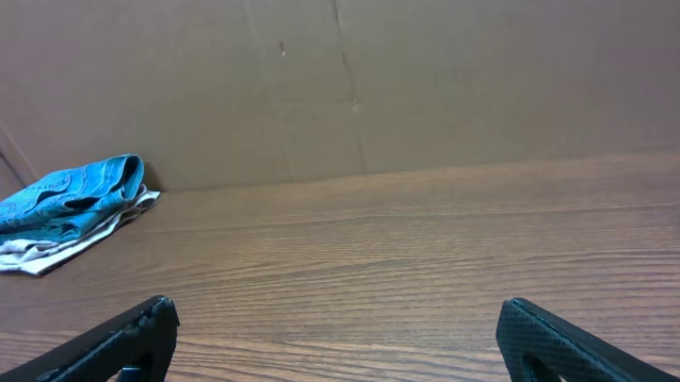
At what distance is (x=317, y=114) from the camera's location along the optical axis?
1.985ft

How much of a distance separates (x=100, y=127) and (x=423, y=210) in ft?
2.22

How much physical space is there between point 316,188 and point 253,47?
26.2 cm

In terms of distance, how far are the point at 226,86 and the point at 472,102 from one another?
0.42 meters

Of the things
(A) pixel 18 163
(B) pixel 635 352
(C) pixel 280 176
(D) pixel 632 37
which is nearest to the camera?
(B) pixel 635 352

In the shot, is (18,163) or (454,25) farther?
(18,163)

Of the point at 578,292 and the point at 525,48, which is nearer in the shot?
the point at 578,292

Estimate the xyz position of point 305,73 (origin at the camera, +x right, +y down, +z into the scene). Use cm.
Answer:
(-5.8, -19.6, 57.6)

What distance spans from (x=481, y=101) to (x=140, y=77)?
0.61 m

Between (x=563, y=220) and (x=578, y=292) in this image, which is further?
(x=563, y=220)

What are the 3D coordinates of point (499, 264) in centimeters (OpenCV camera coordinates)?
(16.9, 7.8, 36.6)

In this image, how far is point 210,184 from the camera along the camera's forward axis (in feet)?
2.38

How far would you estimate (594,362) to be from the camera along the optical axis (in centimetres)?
6.2

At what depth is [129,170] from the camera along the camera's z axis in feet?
2.25

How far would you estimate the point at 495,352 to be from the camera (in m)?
0.28

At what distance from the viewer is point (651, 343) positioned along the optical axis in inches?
10.24

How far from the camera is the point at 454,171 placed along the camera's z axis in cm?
58.3

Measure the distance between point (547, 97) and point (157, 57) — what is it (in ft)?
2.16

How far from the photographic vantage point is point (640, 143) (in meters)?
0.53

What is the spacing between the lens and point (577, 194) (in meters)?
0.46

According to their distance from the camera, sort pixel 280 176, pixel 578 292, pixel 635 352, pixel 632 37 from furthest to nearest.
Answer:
pixel 280 176 → pixel 632 37 → pixel 578 292 → pixel 635 352

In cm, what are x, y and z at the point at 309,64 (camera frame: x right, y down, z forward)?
(-5.0, -20.9, 56.7)

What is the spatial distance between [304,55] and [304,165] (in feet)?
0.65
